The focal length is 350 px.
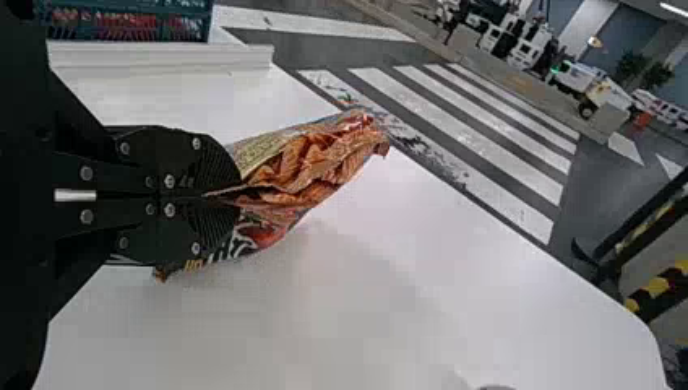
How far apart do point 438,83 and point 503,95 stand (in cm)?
161.1

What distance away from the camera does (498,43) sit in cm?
811.7

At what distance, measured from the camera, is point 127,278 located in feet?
0.904

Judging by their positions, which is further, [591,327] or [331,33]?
[331,33]

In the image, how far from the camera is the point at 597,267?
7.209ft

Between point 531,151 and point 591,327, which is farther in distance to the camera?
point 531,151

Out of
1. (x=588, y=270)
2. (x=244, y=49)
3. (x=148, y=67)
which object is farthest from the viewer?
(x=588, y=270)

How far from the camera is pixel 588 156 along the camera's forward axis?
442.4cm

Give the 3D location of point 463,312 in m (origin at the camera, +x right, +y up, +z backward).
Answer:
(0.125, -0.131, -0.386)

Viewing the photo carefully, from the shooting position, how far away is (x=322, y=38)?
13.264 ft

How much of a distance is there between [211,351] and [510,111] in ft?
16.885

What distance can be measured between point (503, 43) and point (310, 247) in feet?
30.296

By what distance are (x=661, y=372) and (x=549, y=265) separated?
17.0cm

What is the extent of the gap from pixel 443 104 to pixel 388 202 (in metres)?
3.542

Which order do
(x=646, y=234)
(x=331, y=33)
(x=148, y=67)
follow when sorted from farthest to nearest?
(x=331, y=33)
(x=646, y=234)
(x=148, y=67)

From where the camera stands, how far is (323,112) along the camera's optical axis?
651 millimetres

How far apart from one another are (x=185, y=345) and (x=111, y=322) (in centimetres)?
5.4

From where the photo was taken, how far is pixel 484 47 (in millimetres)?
8116

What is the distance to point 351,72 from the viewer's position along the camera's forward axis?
344.1 cm

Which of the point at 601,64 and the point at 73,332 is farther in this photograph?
the point at 601,64

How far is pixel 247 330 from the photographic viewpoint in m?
0.281

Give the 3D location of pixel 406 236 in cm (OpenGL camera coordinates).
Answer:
(7.3, -5.5, -45.4)

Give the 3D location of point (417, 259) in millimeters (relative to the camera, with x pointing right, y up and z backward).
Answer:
(83, -80, -427)
